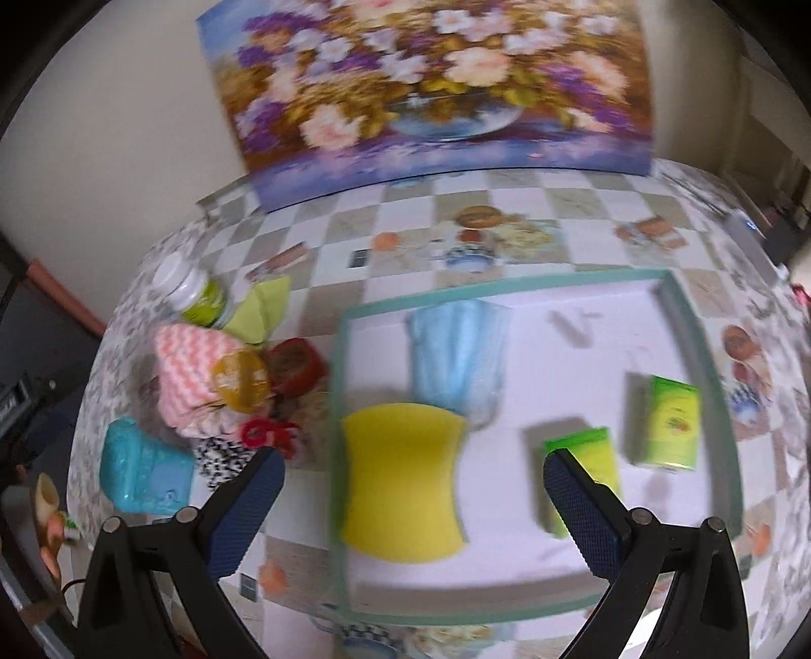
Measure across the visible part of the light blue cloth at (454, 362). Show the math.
Real size ≈ 6.7 cm
Edge pixels: (410, 362), (502, 362)
Apparent size = 502 − 410 = 92 px
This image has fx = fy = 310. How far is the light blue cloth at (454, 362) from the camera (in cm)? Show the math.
Distance from the camera = focal length × real size / apparent size = 310 × 6.7 / 92 = 22.6 cm
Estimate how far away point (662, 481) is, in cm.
15.6
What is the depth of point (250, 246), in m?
0.39
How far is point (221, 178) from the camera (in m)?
0.46
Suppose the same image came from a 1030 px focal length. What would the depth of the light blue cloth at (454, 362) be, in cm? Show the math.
Distance from the camera = focal length × real size / apparent size = 1030 × 6.7 / 92 = 75.0 cm
